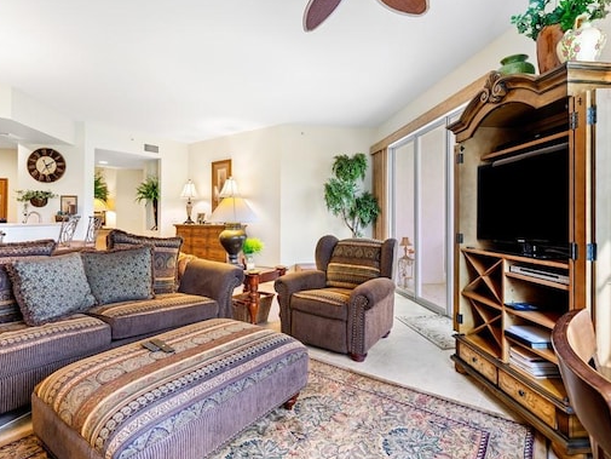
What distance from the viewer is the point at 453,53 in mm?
3255

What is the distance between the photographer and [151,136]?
22.5 feet

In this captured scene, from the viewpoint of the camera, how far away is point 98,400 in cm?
129

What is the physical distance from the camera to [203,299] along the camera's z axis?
278 cm

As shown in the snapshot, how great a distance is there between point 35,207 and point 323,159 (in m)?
4.90

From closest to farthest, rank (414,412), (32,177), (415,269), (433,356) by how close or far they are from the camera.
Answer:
(414,412), (433,356), (415,269), (32,177)

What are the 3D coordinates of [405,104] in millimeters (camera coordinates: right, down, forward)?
(1439, -1784, 4774)

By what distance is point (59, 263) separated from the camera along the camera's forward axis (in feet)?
7.56

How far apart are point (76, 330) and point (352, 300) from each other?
1.81m

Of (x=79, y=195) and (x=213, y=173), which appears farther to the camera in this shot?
(x=213, y=173)

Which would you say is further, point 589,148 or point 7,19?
point 7,19

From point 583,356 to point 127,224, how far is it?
961 centimetres

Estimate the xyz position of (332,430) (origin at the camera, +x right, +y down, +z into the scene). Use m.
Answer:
(0.14, 1.05, 1.78)

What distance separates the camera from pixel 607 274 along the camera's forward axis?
4.76 ft

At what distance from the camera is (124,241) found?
2913 millimetres

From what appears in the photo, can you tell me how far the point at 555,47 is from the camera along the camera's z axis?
1.67 metres

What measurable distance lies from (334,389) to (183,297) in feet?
4.60

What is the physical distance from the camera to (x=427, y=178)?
465 centimetres

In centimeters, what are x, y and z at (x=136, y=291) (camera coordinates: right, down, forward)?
(-130, 47, 262)

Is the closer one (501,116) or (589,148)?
(589,148)

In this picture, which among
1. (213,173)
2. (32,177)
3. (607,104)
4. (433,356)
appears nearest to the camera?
(607,104)

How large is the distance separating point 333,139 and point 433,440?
5065 millimetres

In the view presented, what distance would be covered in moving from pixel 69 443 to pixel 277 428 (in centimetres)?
93
